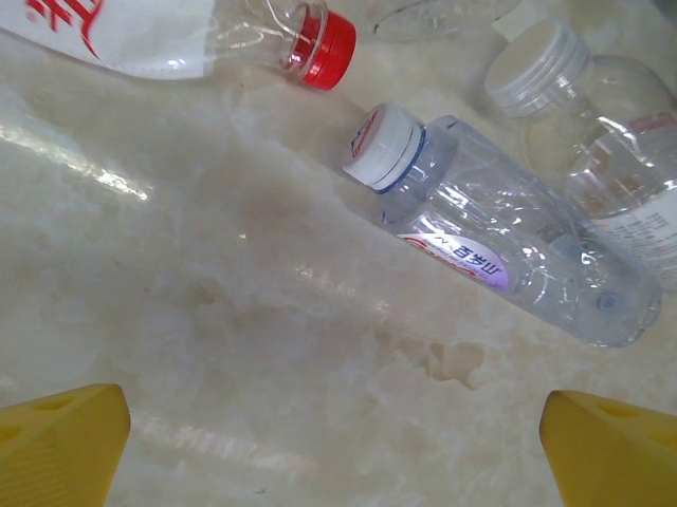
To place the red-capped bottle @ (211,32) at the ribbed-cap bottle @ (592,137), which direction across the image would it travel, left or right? Right.
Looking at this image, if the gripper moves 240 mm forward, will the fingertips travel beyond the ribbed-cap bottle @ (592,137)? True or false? True.
